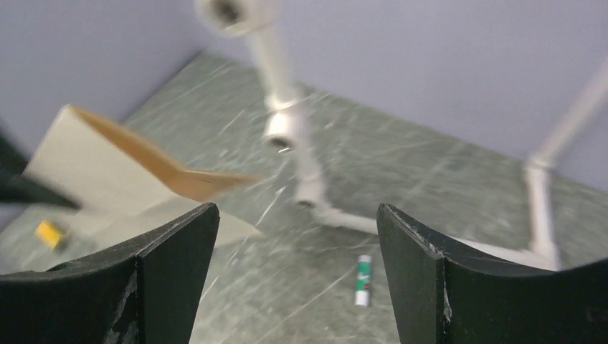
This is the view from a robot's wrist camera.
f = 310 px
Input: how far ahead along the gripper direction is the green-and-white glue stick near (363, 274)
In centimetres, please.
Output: Roughly 12.1 cm ahead of the tips.
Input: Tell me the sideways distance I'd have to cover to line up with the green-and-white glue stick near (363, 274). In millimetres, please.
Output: 96 mm right, approximately.
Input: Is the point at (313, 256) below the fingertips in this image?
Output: Yes.
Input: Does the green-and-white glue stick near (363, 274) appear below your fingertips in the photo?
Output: Yes.
